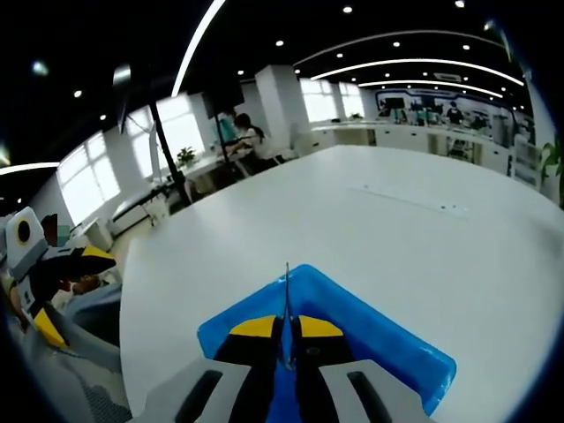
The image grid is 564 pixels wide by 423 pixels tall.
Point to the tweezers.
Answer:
(286, 296)

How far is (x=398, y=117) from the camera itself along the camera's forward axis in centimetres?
397.8

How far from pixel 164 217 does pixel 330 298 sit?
55.1 cm

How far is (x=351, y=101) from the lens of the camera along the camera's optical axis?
517.5 centimetres

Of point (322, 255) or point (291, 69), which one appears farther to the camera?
point (291, 69)

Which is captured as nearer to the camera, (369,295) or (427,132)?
(369,295)

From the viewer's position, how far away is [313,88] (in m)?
4.57

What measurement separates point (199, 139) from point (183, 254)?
424.4 centimetres

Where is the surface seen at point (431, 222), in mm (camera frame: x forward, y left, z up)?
(249, -261, -13)

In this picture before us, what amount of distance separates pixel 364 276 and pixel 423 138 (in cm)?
243.6

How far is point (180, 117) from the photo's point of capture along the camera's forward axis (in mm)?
3368

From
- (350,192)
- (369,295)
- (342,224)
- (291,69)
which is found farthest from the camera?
(291,69)

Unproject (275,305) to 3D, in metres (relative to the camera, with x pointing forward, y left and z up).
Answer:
(0.160, 0.006, -0.088)

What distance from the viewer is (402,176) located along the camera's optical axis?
452mm

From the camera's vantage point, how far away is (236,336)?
0.07 meters

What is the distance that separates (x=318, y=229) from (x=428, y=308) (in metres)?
0.22

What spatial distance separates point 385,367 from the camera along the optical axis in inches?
3.77

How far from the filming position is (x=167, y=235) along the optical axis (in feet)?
1.46
